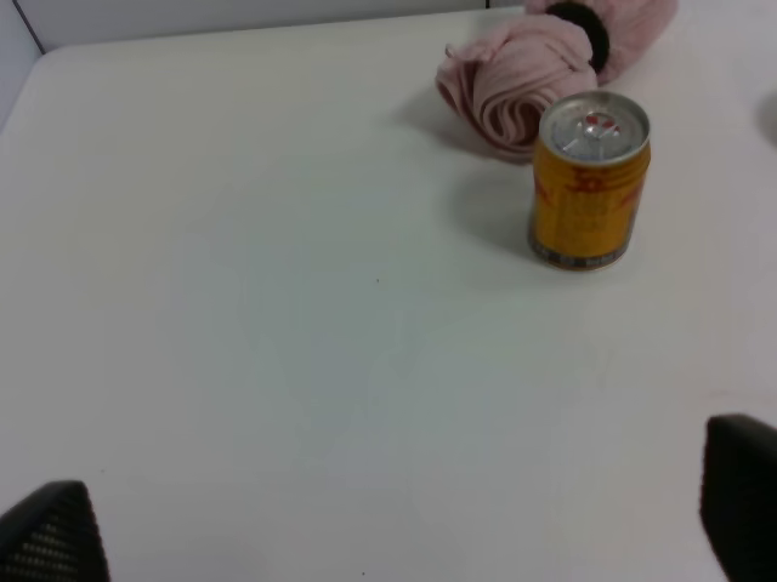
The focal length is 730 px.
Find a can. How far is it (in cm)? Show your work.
Location: (588, 181)
Opposite edges: (576, 268), (601, 90)
Span in the image = √((601 − 576)² + (268 − 90)²) = 180 px
Actual span ≈ 10.5 cm
Distance = focal length × actual span / span in the image = 730 × 10.5 / 180 = 42.6 cm
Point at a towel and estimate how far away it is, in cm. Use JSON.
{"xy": [517, 76], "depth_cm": 46.8}
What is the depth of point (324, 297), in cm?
46.0
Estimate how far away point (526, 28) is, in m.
0.486
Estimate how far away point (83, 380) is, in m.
0.434
